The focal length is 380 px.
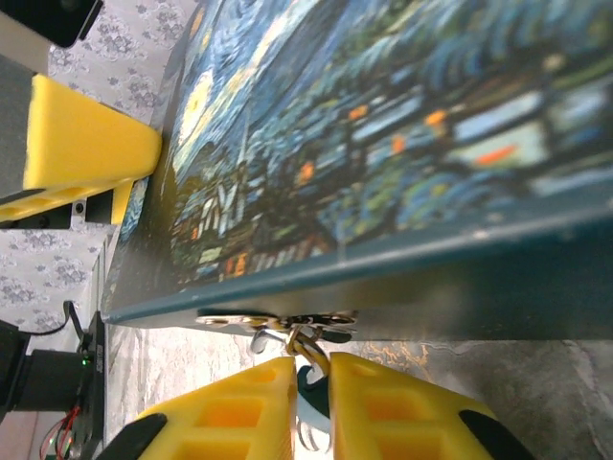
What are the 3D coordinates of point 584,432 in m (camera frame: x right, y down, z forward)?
(0.058, 0.042, 0.077)

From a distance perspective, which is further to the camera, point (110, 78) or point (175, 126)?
point (110, 78)

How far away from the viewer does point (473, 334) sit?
8.5 cm

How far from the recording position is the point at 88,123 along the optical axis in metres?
0.117

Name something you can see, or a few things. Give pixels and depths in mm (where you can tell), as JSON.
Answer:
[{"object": "silvery clasp", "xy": [278, 319]}, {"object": "brass padlock", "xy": [308, 345], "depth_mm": 87}]

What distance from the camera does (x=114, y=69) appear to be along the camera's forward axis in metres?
0.574

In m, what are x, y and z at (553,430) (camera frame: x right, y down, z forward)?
(0.054, 0.044, 0.081)

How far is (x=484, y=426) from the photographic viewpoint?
0.194 feet

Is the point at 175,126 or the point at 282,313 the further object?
the point at 175,126

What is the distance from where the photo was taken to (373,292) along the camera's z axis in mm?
44

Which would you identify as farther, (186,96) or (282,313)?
(186,96)

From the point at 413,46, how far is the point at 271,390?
2.49 inches

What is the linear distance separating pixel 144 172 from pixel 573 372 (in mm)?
134

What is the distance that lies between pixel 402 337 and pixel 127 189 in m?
0.152

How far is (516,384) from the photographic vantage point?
0.089m

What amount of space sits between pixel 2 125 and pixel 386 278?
129 mm

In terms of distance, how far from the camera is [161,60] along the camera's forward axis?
59.7 cm

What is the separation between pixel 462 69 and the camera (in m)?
0.033
